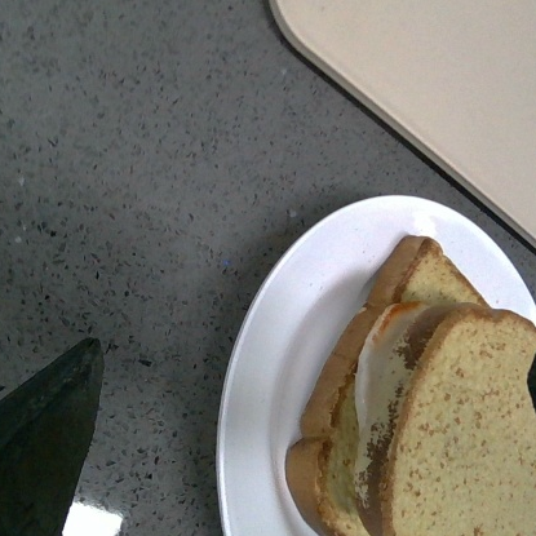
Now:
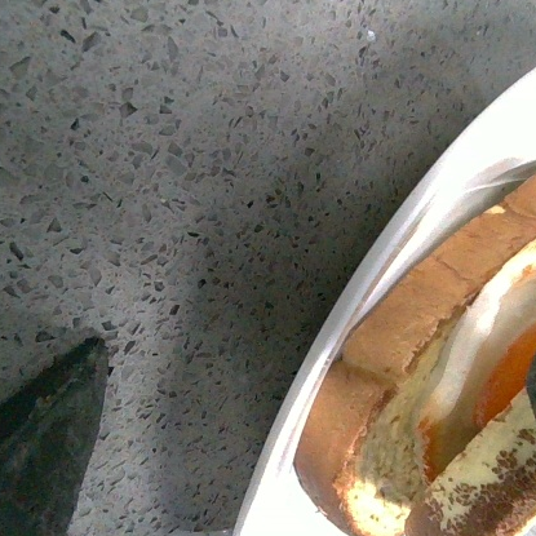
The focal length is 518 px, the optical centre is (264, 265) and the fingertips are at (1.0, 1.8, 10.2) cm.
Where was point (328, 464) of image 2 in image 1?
[310, 503]
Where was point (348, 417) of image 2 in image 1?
[307, 468]
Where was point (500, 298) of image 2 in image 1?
[366, 360]
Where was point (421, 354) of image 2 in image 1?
[338, 412]
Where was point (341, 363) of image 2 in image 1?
[301, 441]
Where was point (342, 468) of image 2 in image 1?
[319, 503]
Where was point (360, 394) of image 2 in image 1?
[310, 450]
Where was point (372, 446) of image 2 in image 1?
[337, 484]
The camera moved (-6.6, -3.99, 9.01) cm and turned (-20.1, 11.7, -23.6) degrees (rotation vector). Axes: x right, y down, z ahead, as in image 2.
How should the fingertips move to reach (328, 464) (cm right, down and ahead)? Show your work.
Match in image 1: (310, 503)
Lens distortion: small
Corrected for the turn = (310, 503) rotated by (20.1, -11.7, 23.6) degrees = (150, 291)
Parallax in x = 150 - 328 = -178 px
Pixels from centre = 150 - 264 = -114 px
Depth = (focal length · move right - pixels from centre · move ahead) / parallax = (518 · (-6.6) - (-114) · 9.01) / (-178) = (-3418.8 - (-1027.14)) / (-178) = -2391.66 / (-178) = 13.4 cm
Right of the camera = (x - centre x) · depth / focal length = (328 - 264) · 13.4 / 518 = 1.7 cm
Down from the camera = (y - centre y) · depth / focal length = (464 - 265) · 13.4 / 518 = 5.1 cm
From the fingertips = (right, down, depth) - fingertips = (1.7, 5.1, 13.4) - (1.0, 1.8, 10.2) = (0.7, 3.3, 3.2) cm
Between the fingers? no
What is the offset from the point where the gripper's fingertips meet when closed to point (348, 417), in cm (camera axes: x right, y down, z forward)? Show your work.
Match in image 1: (307, 468)
Lens distortion: small
Corrected for the turn = (307, 468) rotated by (20.1, -11.7, 23.6) degrees = (159, 262)
Parallax in x = 159 - 348 = -189 px
Pixels from centre = 159 - 264 = -105 px
Depth = (focal length · move right - pixels from centre · move ahead) / parallax = (518 · (-6.6) - (-105) · 9.01) / (-189) = (-3418.8 - (-946.05)) / (-189) = -2472.75 / (-189) = 13.1 cm
Right of the camera = (x - centre x) · depth / focal length = (348 - 264) · 13.1 / 518 = 2.1 cm
Down from the camera = (y - centre y) · depth / focal length = (417 - 265) · 13.1 / 518 = 3.8 cm
From the fingertips = (right, down, depth) - fingertips = (2.1, 3.8, 13.1) - (1.0, 1.8, 10.2) = (1.1, 2.0, 2.9) cm
Between the fingers? no
